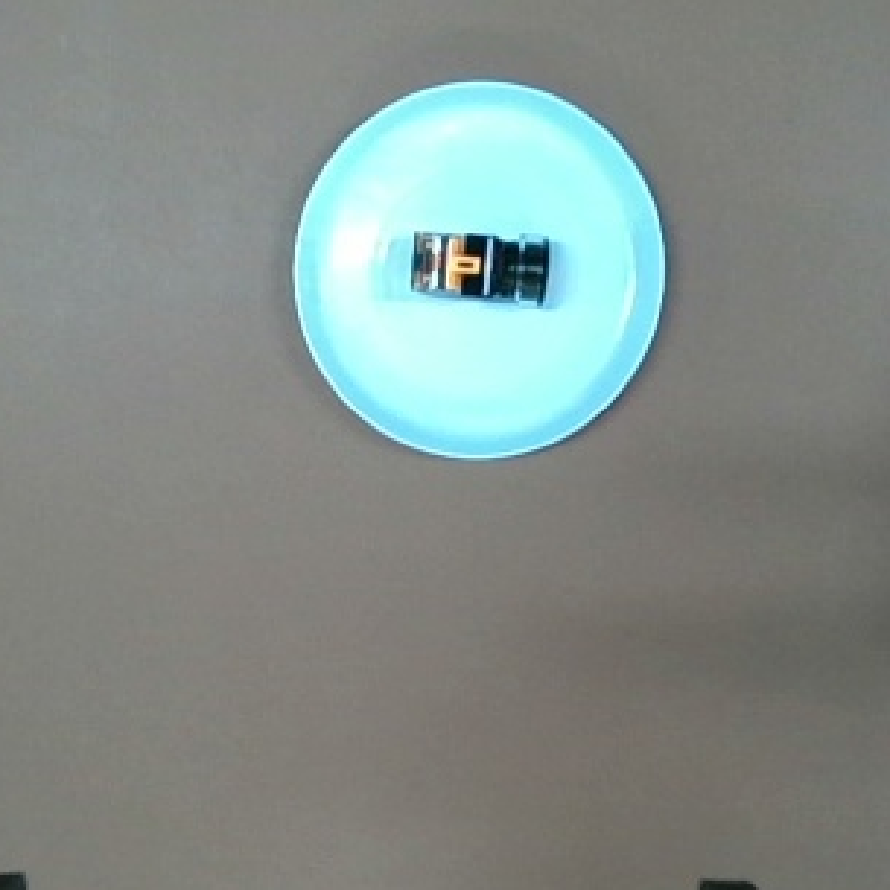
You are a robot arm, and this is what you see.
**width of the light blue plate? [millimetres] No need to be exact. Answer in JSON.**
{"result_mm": 185}

